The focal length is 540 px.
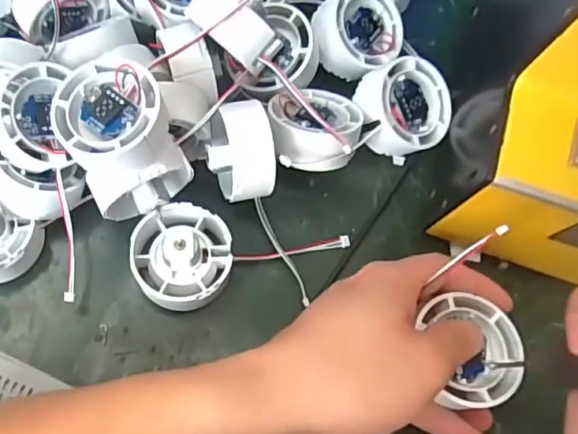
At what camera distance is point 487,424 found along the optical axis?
0.943 ft

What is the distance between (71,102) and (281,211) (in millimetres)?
135

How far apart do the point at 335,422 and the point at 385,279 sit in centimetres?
6.6

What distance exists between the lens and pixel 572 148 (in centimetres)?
27.3

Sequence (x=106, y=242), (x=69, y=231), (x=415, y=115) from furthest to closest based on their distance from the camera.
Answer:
(x=415, y=115)
(x=106, y=242)
(x=69, y=231)

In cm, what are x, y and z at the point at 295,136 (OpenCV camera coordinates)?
(0.2, -4.4, 30.2)

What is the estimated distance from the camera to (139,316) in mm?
286

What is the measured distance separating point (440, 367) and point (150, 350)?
5.58 inches

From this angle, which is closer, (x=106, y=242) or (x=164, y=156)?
(x=164, y=156)

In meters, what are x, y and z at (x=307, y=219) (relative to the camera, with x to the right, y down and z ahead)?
(0.009, 0.002, 0.327)

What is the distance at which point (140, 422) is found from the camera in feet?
0.660

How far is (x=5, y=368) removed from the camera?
262mm

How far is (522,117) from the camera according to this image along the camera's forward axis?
272 millimetres

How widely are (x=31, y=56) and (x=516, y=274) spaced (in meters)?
0.299

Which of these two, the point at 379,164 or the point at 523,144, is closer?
the point at 523,144

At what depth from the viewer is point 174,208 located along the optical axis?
29.0 centimetres

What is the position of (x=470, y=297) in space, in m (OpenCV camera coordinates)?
(0.087, 0.040, 0.287)

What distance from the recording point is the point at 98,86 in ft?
0.835

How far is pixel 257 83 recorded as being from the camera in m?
0.335

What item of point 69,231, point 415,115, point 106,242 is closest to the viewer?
point 69,231

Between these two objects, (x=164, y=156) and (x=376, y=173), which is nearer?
(x=164, y=156)

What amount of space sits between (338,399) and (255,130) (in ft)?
0.455
